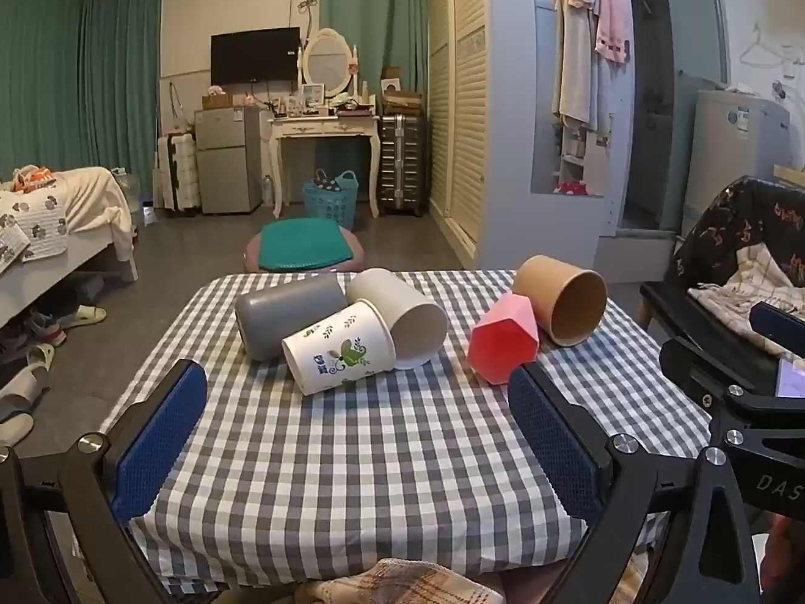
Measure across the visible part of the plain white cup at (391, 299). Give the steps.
Actual size ≈ 11.2 cm
Endpoints: (369, 269), (432, 355)
Size in the image = √((432 − 369)² + (355 − 269)²) = 107 px
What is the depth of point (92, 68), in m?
2.663
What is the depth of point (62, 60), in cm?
232.4
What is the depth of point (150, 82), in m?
2.767
